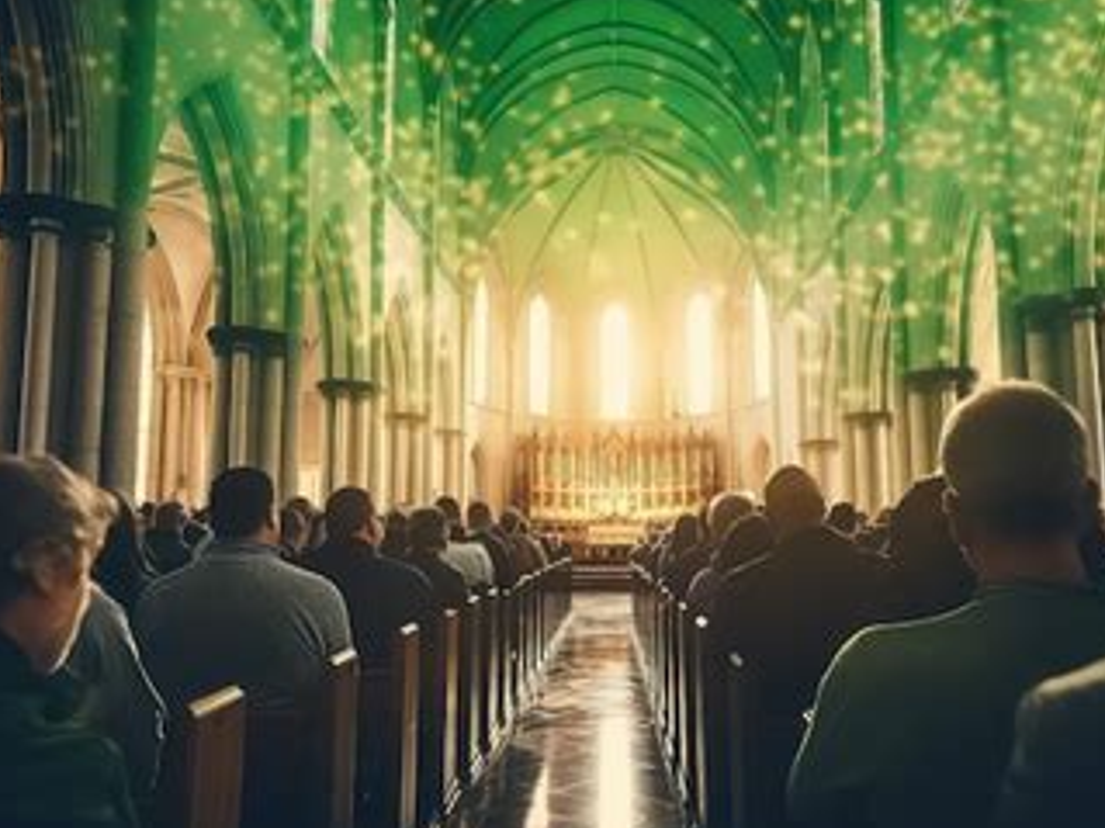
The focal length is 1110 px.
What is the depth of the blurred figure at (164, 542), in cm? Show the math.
Edge pixels: (163, 501), (170, 571)
True span: about 38.4 cm
Span in the image = sqrt((170 - 163)^2 + (571 - 501)^2) = 70 px
Depth = focal length * true span / span in the image = 1110 * 38.4 / 70 = 608.9 cm
